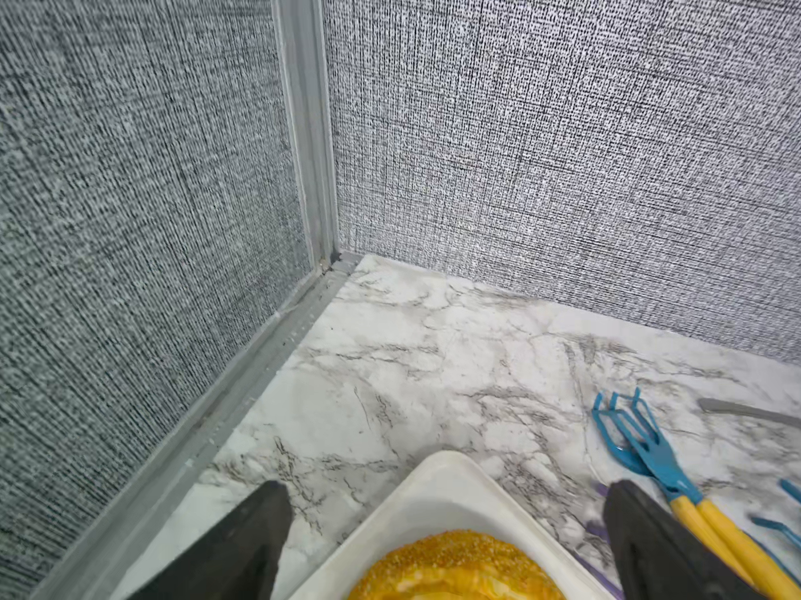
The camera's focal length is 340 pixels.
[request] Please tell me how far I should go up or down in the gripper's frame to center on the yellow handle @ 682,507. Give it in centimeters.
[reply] down 20.0
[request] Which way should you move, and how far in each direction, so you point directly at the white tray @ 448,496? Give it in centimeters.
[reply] right 0.7 / down 18.0
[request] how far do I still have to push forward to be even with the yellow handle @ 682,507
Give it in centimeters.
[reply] 13.0
